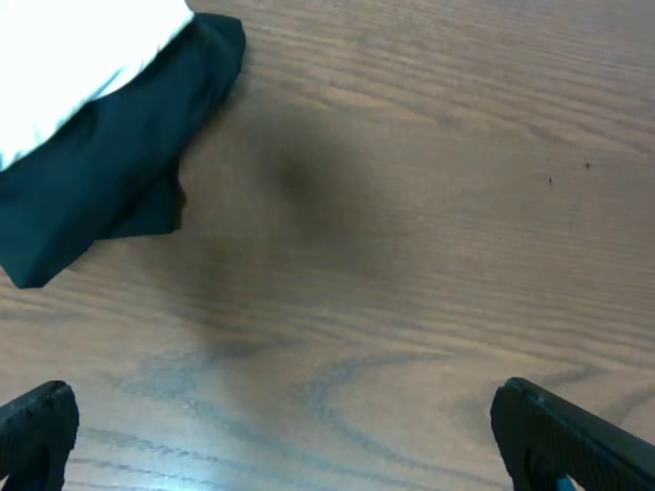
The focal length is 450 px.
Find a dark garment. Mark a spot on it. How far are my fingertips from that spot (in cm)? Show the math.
Where the fingertips would meet: at (282, 403), depth: about 9.5 cm
Dark garment: at (90, 190), depth: about 23.6 cm
Ahead = object depth - fingertip depth = 23.6 - 9.5 = 14.1 cm
Right of the fingertips: about -10.4 cm
Down from the fingertips: about -6.4 cm
Total distance = sqrt(ahead^2 + right^2 + down^2) = sqrt(14.1^2 + (-10.4)^2 + (-6.4)^2) = 18.7 cm
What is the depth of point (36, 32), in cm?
19.6
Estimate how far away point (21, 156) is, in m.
0.219
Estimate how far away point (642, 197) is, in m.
0.355
